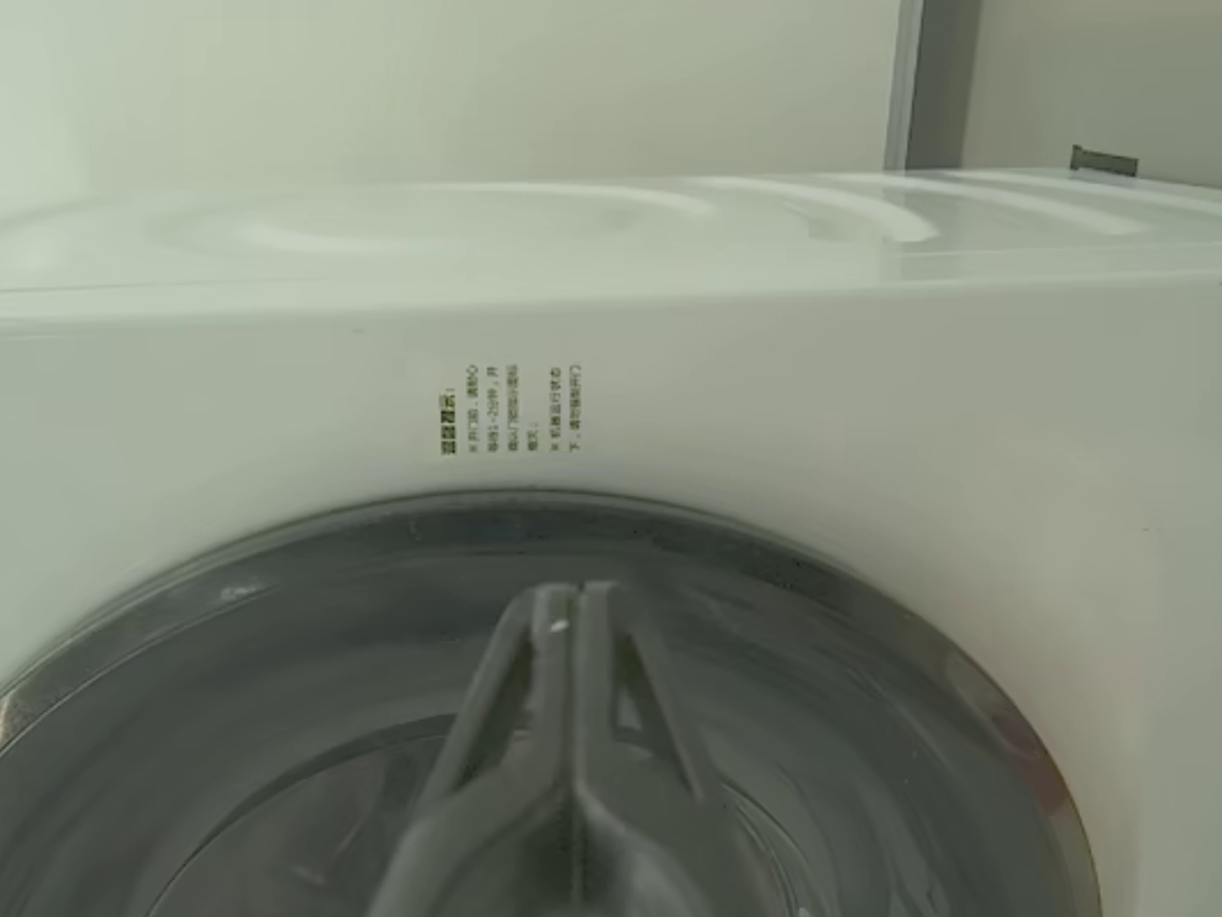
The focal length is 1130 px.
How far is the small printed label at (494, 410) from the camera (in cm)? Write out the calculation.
Real span: about 5.1 cm
Endpoints: (437, 410), (584, 410)
Span in pixels = 584 - 437 = 147 px
Distance = focal length * real span / span in pixels = 1130 * 5.1 / 147 = 39.2 cm
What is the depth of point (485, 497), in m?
0.38
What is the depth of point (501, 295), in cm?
38.4
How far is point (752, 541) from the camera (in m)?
0.40
